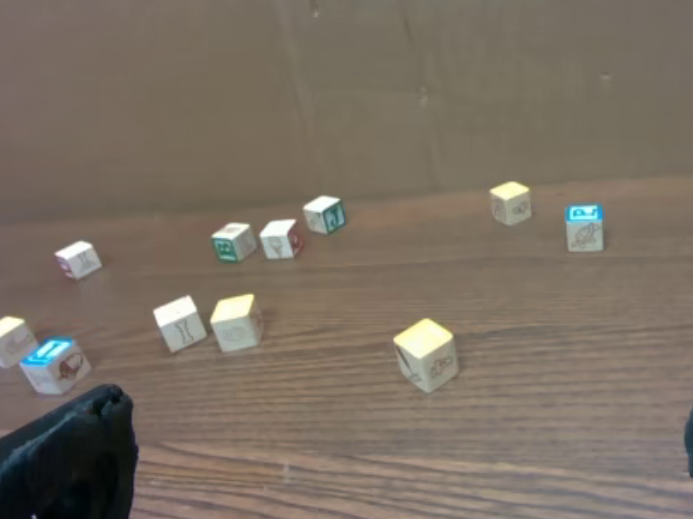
- Figure out the distance from the fingertips to the blue-faced cube at (57, 367). Give it in centimeters. Reply in plain English.
- Distance from the fingertips to the blue-faced cube at (57, 367): 43.8 cm.
- Estimate depth: the whitish pretzel cube at (425, 350). Give it in centimeters. Answer in a sentence.
- Relative to the camera, the whitish pretzel cube at (425, 350) sits at a depth of 35.1 cm.
